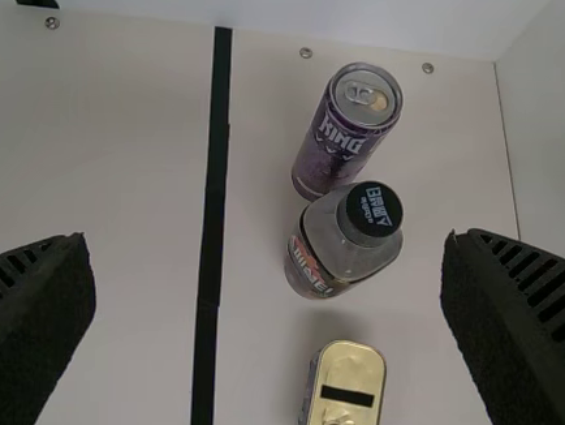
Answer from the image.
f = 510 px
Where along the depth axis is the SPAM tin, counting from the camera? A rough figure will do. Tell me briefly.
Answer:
I'd estimate 40 centimetres.
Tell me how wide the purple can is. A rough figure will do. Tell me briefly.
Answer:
Close to 5 centimetres.
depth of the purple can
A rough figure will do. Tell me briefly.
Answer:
Approximately 37 centimetres.
